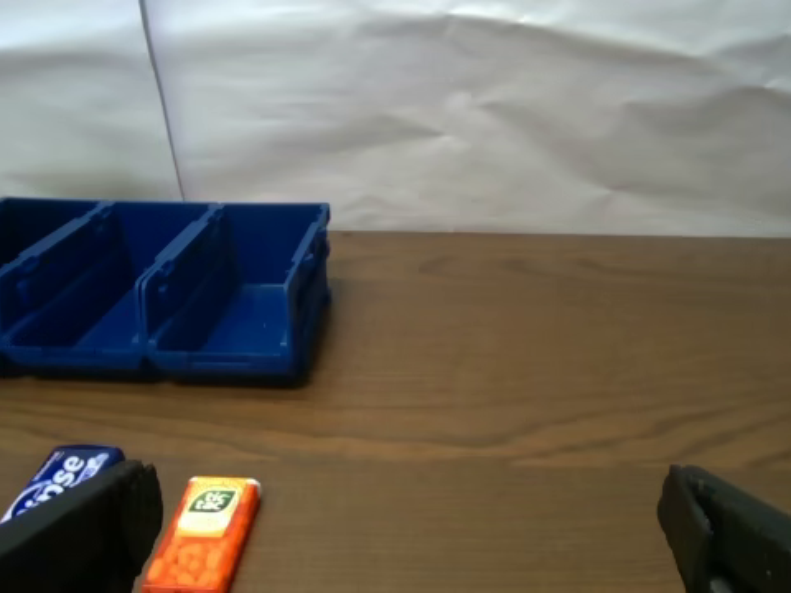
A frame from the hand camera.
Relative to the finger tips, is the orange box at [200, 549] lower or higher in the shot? lower
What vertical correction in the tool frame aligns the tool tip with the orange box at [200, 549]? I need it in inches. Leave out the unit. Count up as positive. -5.9
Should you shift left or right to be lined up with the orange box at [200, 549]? left
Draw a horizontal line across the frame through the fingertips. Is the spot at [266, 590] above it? no
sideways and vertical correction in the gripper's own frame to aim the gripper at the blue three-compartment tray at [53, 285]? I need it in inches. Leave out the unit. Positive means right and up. [-10.8, -4.1]
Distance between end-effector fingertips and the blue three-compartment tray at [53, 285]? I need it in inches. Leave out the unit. 15.9
